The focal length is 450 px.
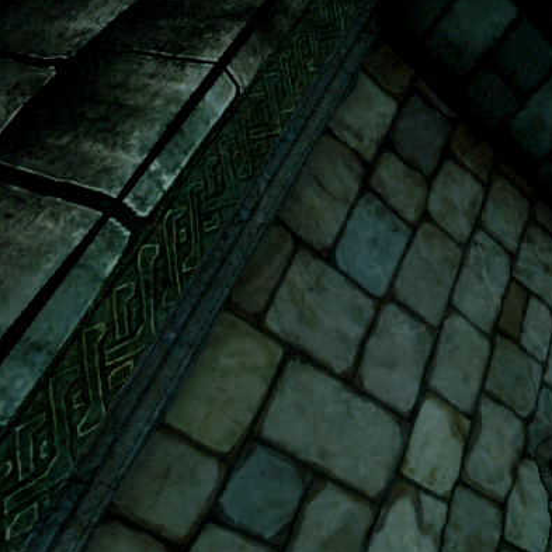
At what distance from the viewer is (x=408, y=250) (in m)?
2.06

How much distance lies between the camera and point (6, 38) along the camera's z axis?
6.39 ft

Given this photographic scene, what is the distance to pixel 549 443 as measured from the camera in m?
2.15

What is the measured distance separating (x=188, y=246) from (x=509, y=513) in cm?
187

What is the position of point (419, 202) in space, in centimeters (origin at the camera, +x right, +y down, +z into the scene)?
(69, -35, 214)

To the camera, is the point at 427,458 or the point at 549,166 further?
the point at 549,166

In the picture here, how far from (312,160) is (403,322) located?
0.81 m

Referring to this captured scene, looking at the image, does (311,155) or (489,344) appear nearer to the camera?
(311,155)

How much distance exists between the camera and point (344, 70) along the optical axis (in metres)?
2.08

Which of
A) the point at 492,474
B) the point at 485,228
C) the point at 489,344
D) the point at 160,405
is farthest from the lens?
the point at 485,228

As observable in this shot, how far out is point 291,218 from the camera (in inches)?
71.9

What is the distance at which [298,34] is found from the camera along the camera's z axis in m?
1.79

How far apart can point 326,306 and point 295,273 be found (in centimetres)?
19

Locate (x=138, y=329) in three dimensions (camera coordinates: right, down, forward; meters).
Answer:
(-0.38, 0.15, 1.28)

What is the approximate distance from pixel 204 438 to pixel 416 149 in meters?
1.68

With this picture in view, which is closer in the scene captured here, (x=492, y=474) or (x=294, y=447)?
(x=294, y=447)

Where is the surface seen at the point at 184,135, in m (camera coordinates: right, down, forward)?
(-0.28, -0.44, 1.47)

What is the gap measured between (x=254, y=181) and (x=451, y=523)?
63.7 inches

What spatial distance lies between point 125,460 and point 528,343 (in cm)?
201

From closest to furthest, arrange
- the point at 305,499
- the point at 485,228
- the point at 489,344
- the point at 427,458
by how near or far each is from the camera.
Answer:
the point at 305,499 → the point at 427,458 → the point at 489,344 → the point at 485,228

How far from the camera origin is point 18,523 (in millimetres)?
1066

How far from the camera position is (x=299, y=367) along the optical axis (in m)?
1.69

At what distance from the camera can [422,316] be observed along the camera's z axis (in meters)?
2.00
